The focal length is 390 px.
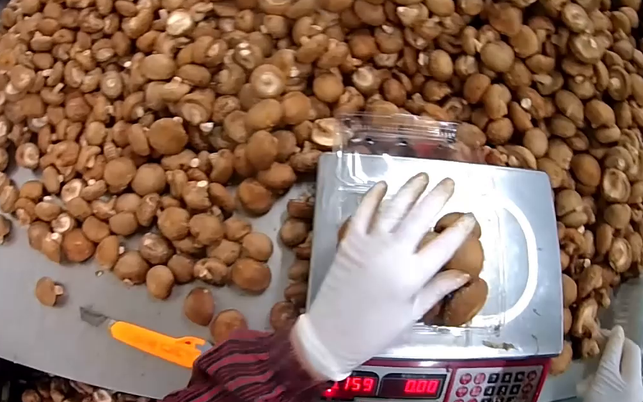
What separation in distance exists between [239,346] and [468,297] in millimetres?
210

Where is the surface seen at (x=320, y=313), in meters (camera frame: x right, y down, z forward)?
(0.000, 0.080, 0.276)

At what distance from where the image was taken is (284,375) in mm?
266

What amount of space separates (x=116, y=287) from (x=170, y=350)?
128 mm

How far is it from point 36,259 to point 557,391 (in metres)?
0.801

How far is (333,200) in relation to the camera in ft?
1.223

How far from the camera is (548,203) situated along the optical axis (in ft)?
1.398

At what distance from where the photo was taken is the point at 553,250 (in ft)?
1.340

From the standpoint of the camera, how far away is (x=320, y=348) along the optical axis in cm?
26.6

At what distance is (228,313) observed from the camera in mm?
449

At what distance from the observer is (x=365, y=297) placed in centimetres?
26.1

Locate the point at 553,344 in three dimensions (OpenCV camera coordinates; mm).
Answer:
(266, 153, 363)

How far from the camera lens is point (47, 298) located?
0.443 m

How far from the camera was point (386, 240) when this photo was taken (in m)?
0.270

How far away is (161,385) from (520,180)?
51.4cm

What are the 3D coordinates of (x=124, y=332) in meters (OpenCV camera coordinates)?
(-0.244, 0.168, 0.430)
